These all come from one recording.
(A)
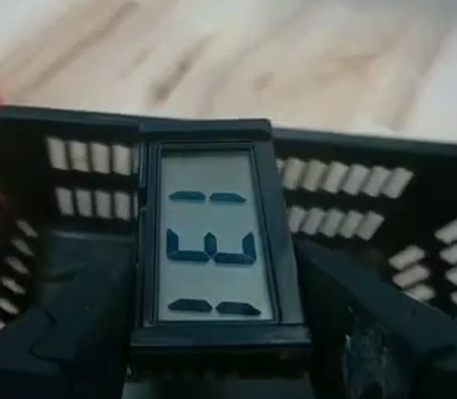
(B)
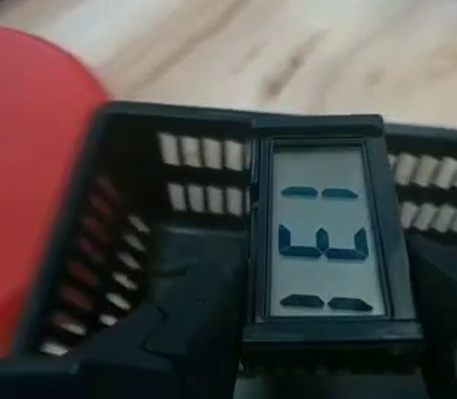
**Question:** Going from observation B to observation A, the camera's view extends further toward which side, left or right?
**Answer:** Right

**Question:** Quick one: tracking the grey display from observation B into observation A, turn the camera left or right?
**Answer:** Left

